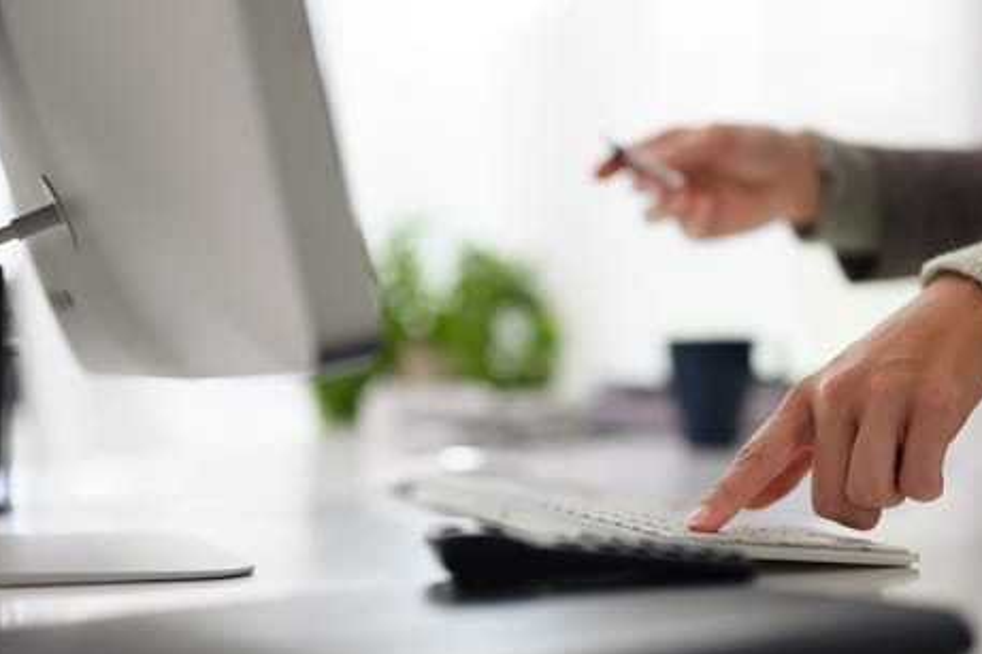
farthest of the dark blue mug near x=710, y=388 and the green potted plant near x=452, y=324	the green potted plant
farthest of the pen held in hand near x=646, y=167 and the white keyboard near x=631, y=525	the pen held in hand
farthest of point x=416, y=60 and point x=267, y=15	point x=416, y=60
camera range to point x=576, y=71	270 cm
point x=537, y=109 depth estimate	277 cm
